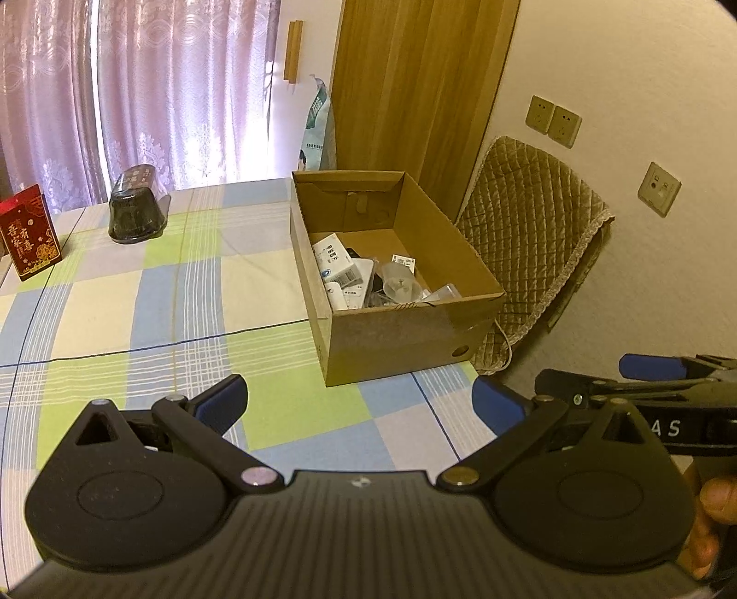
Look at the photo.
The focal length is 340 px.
less depth (point (557, 558) vs point (318, 423)): Point (557, 558).
spatial distance point (224, 166) to point (557, 558): 67.8 inches.
camera range to point (286, 377): 16.1 inches.
estimated depth of point (511, 440): 2.8 inches.
depth order point (224, 166) vs point (102, 383) - farther: Point (224, 166).
